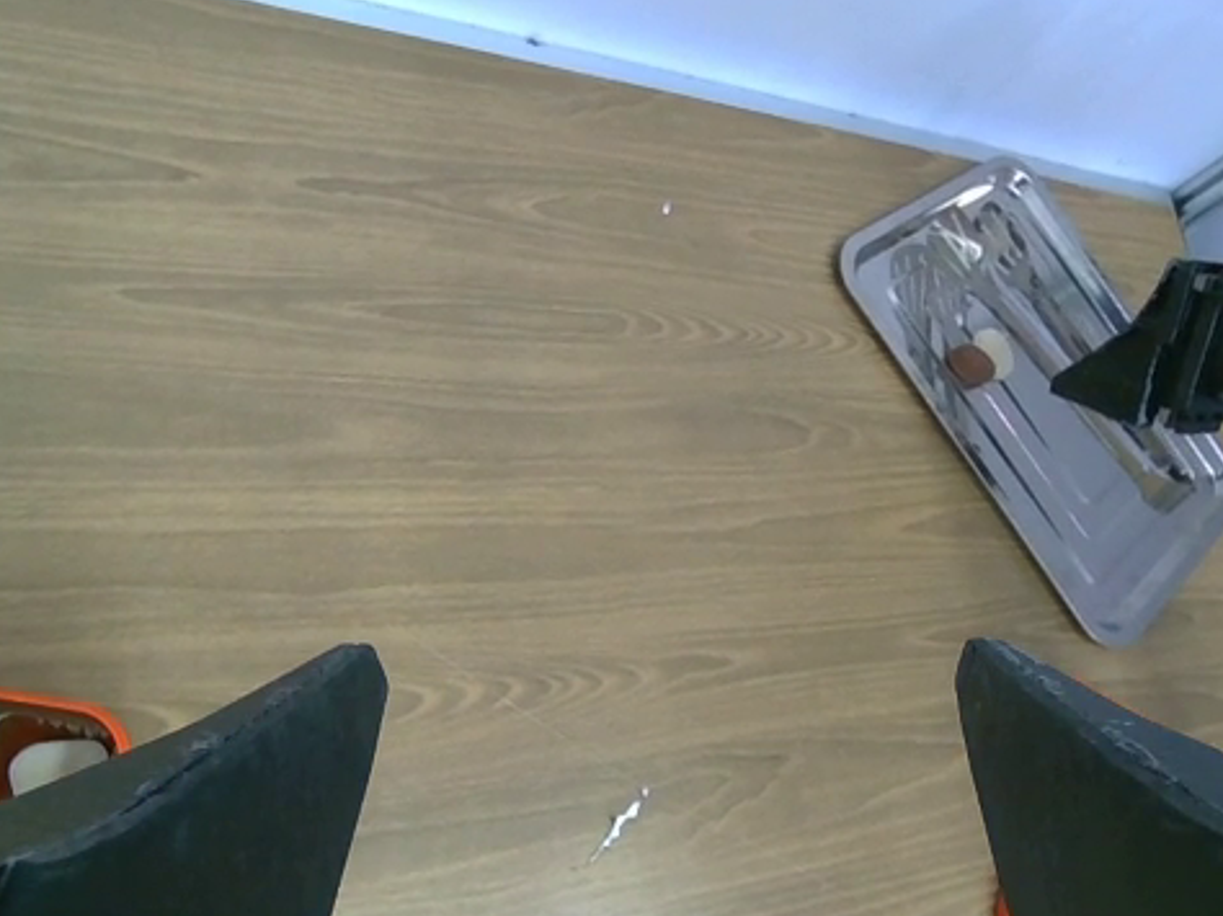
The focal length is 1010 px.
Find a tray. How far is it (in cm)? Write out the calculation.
Position in the image: (1118, 509)
Opposite edges: (920, 199), (1180, 584)
Size in pixels = √((1180 - 920)² + (584 - 199)²) = 465 px
Real size ≈ 35.2 cm
Distance from the camera = focal length × real size / size in pixels = 1010 × 35.2 / 465 = 76.5 cm
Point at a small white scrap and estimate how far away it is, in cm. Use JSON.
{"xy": [630, 814], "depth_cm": 52.3}
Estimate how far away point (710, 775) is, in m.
0.55
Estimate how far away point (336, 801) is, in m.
0.13
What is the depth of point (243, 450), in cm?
49.0
